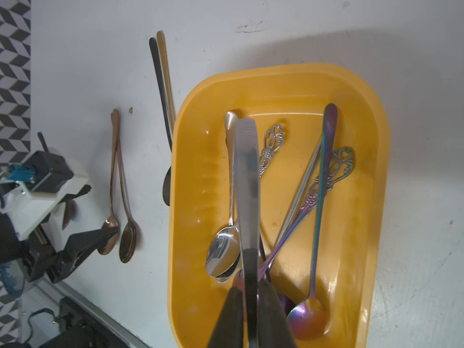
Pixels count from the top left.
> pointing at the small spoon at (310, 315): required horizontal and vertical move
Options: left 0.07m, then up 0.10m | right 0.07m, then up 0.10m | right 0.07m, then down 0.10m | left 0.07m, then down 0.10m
right 0.07m, then down 0.10m
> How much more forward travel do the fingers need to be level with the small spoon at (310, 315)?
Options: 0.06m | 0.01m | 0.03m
0.06m
